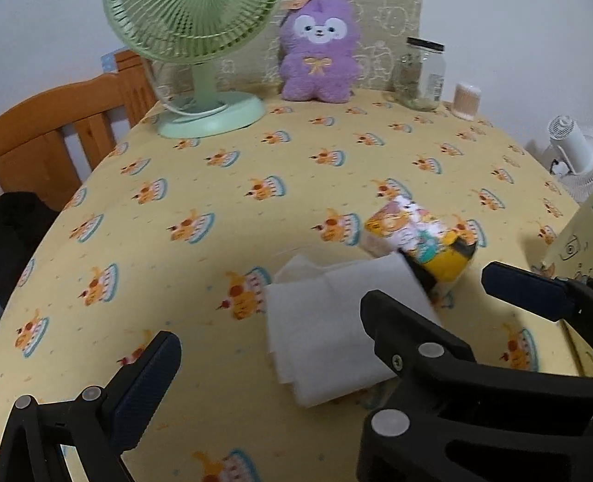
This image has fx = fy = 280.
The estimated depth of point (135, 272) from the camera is 18.5 centimetres.
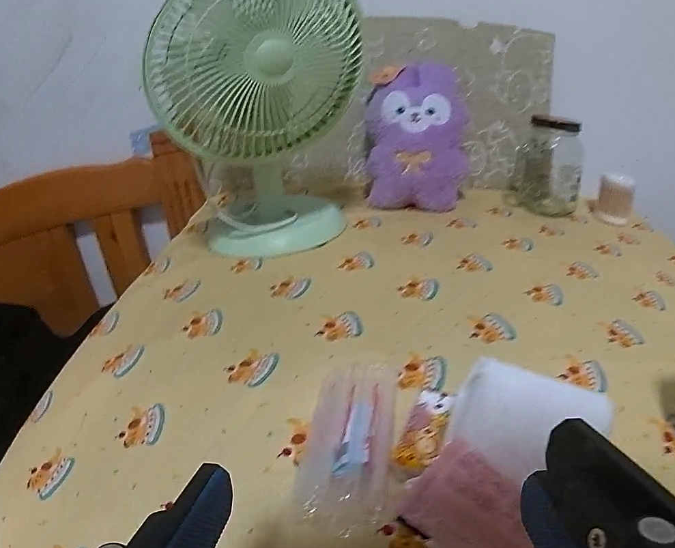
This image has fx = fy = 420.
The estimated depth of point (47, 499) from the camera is 18.8 centimetres.
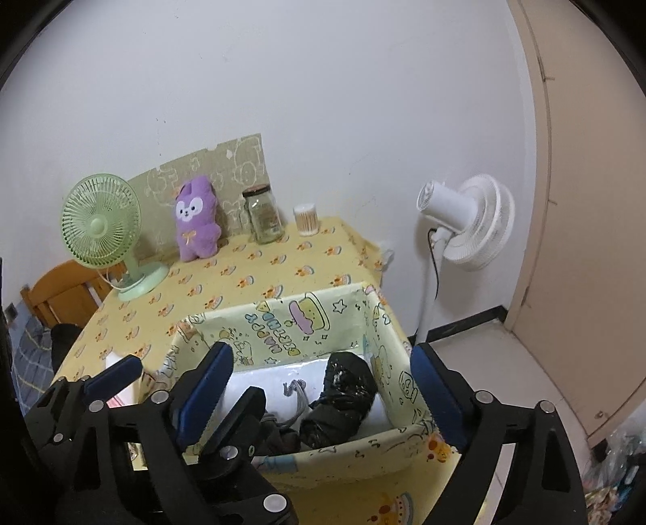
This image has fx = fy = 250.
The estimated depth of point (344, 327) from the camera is 25.0 centimetres.
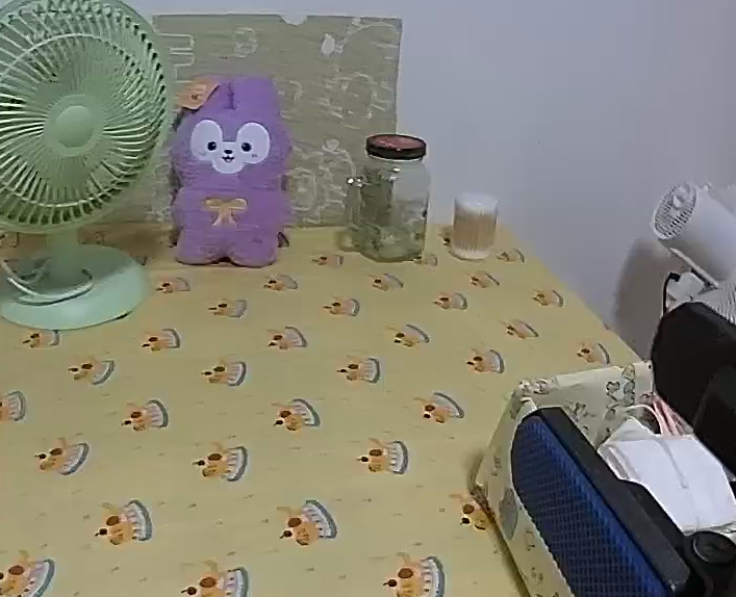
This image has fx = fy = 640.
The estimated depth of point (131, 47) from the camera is 48.3 centimetres.
